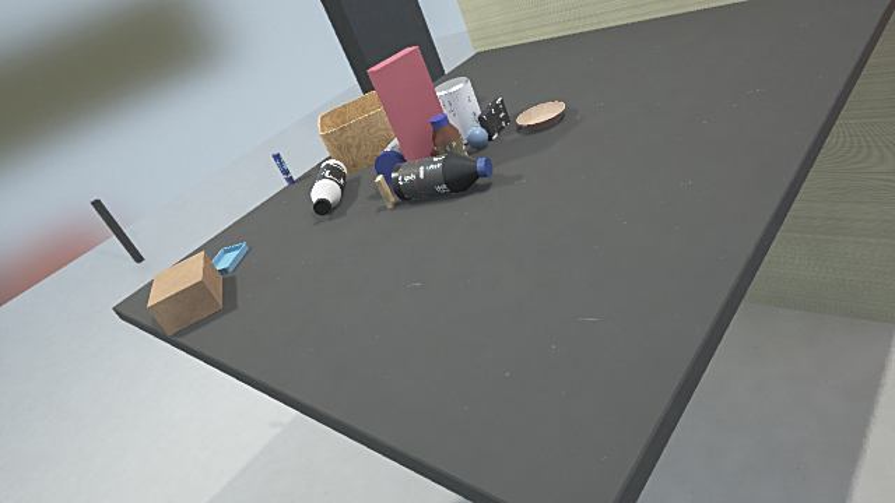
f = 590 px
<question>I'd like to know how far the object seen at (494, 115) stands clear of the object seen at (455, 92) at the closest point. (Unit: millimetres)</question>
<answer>approx. 16 millimetres</answer>
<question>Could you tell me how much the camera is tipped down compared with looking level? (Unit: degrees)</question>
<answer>approx. 28°</answer>
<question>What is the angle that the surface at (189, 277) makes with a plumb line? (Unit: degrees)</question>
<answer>approx. 89°</answer>
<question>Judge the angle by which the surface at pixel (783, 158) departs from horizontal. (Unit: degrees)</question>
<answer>approx. 0°</answer>
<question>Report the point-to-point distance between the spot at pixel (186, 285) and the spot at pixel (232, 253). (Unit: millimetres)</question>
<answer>approx. 209 millimetres</answer>
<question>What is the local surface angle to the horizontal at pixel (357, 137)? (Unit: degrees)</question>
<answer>approx. 90°</answer>
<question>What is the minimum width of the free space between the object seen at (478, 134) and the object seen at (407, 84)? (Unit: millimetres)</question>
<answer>approx. 26 millimetres</answer>
